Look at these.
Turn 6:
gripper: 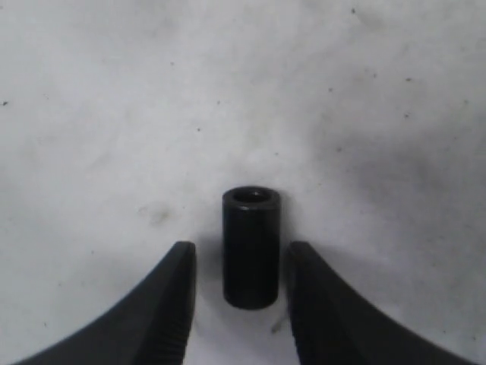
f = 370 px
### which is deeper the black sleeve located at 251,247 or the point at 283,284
The point at 283,284

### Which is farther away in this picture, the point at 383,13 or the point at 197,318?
The point at 197,318

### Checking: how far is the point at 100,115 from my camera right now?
Approx. 0.124 m

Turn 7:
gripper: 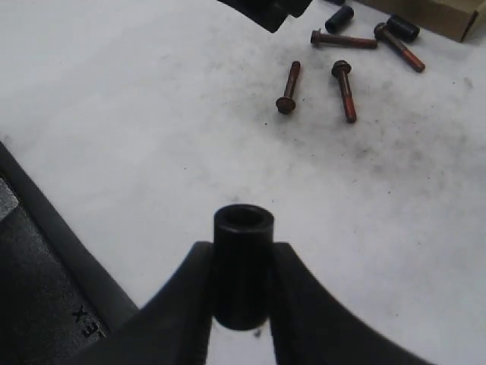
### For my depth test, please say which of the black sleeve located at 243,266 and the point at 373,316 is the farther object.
The point at 373,316

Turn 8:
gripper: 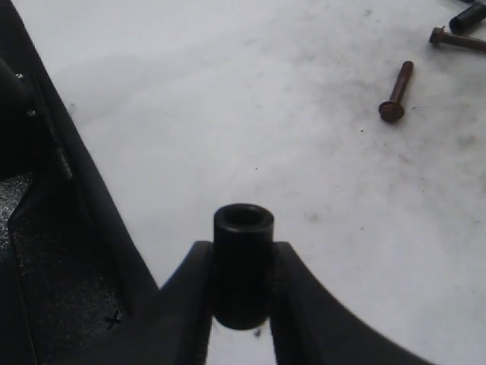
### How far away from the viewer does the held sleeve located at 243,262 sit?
Approx. 0.105 m

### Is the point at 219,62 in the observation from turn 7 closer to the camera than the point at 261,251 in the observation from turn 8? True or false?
False

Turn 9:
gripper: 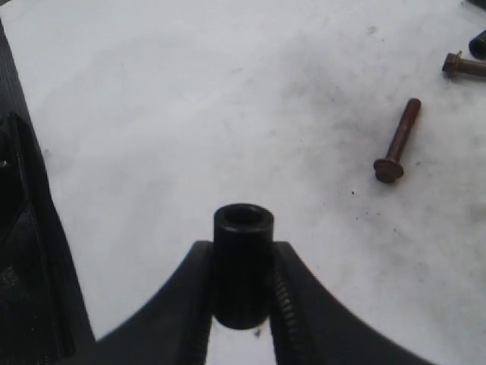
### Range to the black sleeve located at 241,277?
Approx. 0.106 m

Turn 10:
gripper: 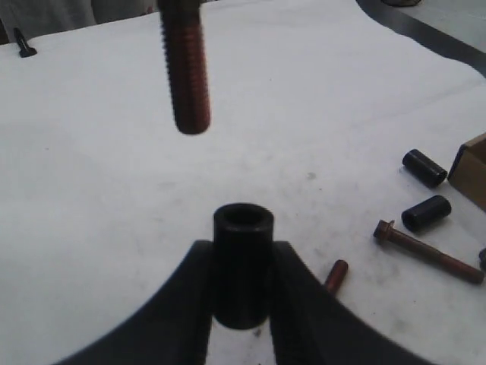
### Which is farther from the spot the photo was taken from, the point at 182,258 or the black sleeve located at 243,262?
The point at 182,258

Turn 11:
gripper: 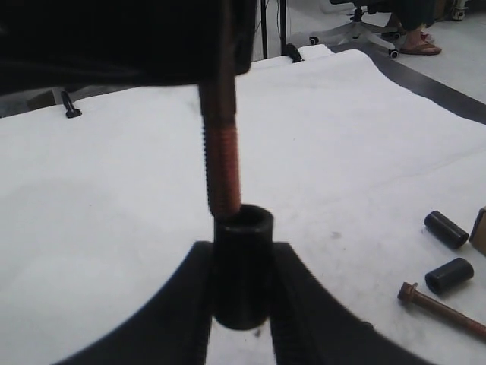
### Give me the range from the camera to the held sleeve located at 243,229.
Approx. 0.103 m

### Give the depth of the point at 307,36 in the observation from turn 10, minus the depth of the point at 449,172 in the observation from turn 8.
0.257 m

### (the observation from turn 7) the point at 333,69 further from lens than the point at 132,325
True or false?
True

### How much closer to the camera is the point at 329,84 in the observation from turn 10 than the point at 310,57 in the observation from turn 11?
0.248 m

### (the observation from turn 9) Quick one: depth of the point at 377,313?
Approx. 0.226 m

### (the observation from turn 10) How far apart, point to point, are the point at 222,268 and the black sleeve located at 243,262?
Approx. 0.007 m

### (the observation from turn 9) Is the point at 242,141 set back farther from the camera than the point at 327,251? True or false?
True

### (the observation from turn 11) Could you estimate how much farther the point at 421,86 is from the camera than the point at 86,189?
Approx. 0.147 m

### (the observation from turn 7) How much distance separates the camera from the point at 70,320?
Approx. 0.302 m

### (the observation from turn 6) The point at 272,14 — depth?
Approx. 0.107 m

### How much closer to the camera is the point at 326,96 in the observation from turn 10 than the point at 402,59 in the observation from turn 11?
2.036 m

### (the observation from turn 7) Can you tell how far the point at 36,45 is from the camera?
Approx. 0.507 m

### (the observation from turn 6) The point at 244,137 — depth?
Approx. 0.117 m

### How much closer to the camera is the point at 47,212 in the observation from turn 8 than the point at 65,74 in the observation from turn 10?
0.178 m

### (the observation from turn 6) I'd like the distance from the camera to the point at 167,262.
Approx. 0.099 m

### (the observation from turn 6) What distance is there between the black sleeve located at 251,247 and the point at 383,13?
Approx. 0.074 m

